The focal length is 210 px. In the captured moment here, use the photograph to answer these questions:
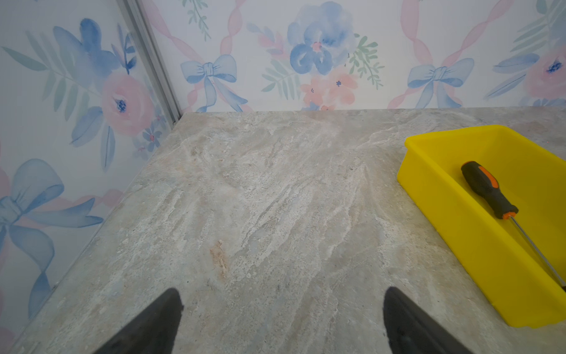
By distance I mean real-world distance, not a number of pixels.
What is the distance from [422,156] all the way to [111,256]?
460mm

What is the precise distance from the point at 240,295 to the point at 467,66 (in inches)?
26.14

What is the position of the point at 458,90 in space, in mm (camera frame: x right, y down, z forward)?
(445, -204, 532)

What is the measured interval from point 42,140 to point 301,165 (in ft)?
1.311

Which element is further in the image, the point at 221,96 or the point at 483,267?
the point at 221,96

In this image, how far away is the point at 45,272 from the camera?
30.6 cm

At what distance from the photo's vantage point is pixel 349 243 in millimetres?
294

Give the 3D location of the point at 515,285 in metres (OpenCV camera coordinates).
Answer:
(0.227, 0.098, 0.204)

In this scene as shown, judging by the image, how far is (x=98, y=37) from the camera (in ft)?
1.271

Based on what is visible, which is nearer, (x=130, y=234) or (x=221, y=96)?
(x=130, y=234)

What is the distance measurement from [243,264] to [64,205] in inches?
12.00

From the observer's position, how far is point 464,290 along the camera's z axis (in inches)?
9.73

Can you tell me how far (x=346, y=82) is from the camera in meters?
0.534

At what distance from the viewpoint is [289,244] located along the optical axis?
0.973 feet

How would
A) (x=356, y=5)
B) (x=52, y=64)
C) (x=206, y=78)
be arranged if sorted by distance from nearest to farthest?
(x=52, y=64)
(x=356, y=5)
(x=206, y=78)

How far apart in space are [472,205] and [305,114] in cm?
39.4

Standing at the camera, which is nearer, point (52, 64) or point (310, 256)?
point (310, 256)

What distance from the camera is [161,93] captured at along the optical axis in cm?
54.8

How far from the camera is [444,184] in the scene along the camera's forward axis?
0.268m

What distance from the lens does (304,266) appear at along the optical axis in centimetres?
27.4

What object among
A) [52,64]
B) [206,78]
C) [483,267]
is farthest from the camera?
[206,78]

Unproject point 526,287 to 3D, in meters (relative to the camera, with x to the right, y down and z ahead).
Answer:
(0.227, 0.096, 0.195)

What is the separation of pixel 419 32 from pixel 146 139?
67.2 centimetres
